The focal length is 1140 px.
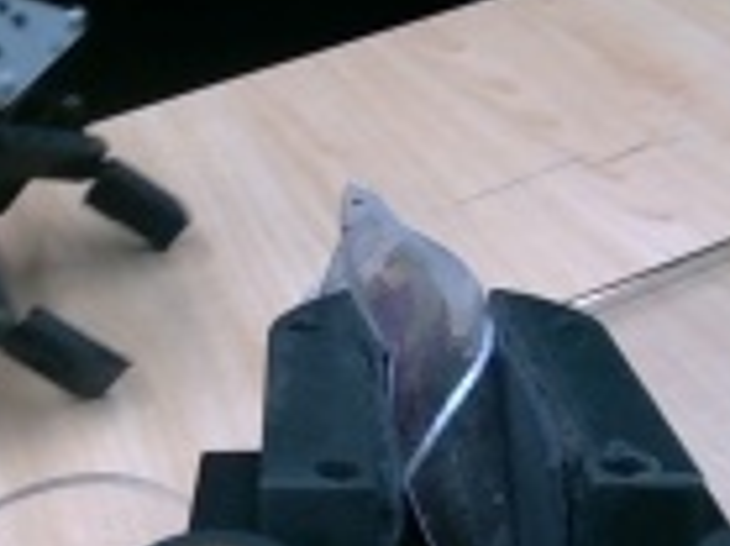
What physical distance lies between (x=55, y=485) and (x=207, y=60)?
74.2cm

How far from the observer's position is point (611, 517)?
0.08m

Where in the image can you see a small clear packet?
(412,291)

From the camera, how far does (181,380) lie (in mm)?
409

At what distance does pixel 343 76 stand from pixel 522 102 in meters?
0.09

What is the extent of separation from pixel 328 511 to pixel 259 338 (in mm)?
350

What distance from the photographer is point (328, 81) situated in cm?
56.3

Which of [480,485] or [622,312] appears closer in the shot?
[480,485]

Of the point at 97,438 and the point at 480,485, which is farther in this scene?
the point at 97,438

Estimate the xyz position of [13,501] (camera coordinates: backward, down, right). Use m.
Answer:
(-0.371, 0.076, -0.117)

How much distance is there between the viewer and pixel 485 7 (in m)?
0.60

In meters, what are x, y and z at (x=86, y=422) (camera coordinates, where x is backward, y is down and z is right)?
(-0.397, 0.053, -0.098)

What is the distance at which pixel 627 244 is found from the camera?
0.45m

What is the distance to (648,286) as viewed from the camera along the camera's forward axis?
1.391 feet

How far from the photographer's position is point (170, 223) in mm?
460

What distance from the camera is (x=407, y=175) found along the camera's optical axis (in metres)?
0.49

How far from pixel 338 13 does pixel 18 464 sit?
2.713ft

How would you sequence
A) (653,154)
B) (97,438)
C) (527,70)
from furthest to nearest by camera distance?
(527,70), (653,154), (97,438)
